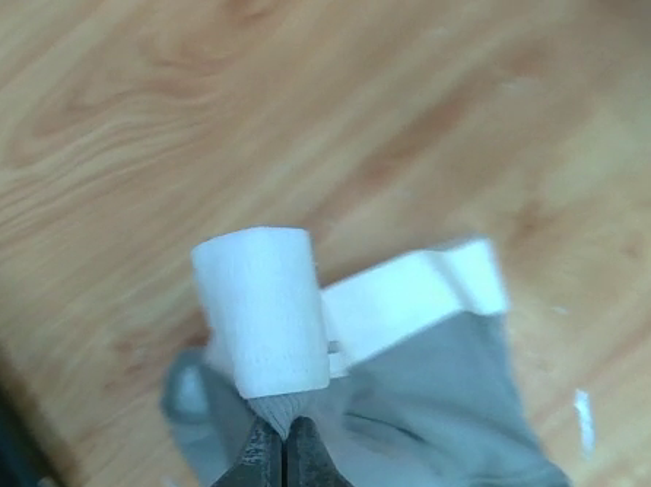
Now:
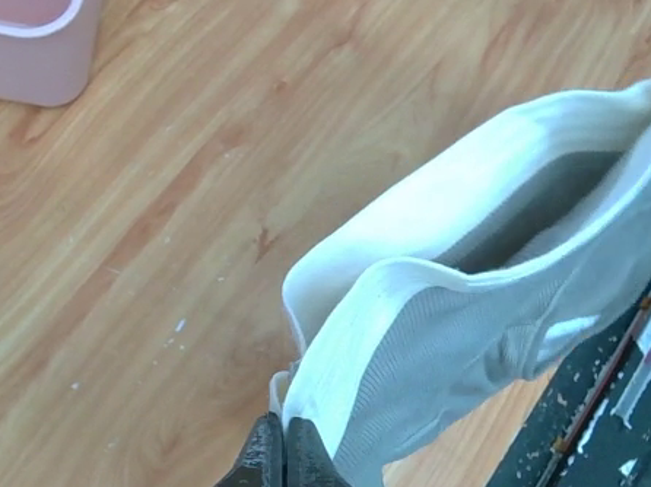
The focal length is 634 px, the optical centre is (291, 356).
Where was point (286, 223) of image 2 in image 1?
[562, 200]
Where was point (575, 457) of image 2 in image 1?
out of view
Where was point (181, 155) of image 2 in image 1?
[446, 75]
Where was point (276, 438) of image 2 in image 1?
on the gripper
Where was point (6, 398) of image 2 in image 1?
[168, 360]
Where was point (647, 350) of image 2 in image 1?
out of view
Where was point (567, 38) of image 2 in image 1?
out of view
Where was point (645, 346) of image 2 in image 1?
out of view
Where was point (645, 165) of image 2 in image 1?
out of view
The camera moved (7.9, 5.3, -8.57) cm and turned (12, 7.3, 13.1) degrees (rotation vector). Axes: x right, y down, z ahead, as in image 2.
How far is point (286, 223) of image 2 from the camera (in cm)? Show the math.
Same point in image 1: (562, 200)
Lens distortion: small
Without the rotation = (562, 200) rotated by (-12, -7.3, -13.1) degrees = (439, 295)
Parallax in x = 439 − 286 = 153 px
Pixels from centre = 439 − 291 = 148 px
Depth = (focal length × move right − pixels from centre × move ahead) ÷ parallax = (634 × 7.9 − 148 × (-8.57)) ÷ 153 = (5008.6 − (-1268.36)) ÷ 153 = 6276.96 ÷ 153 = 41.0 cm
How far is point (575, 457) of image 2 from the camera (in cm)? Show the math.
Same point in image 1: out of view, so can't triangulate
Depth by eye ≈ 41.0 cm
